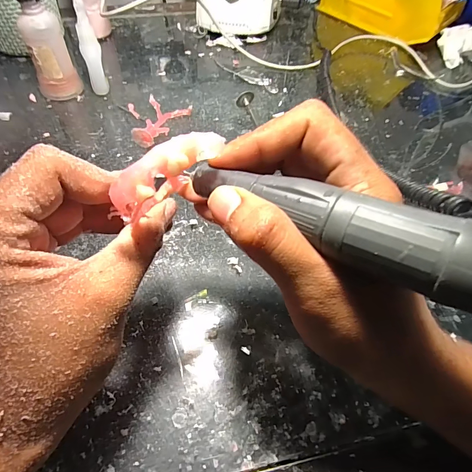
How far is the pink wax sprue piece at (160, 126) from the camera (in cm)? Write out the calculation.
Edge pixels: (127, 106), (192, 106)
Physical span ≈ 6.5 cm
Span in the image = 192 − 127 = 65 px
Focal length ≈ 340 px
Distance from the camera = focal length × physical span ÷ span in the image = 340 × 6.5 ÷ 65 = 34.0 cm
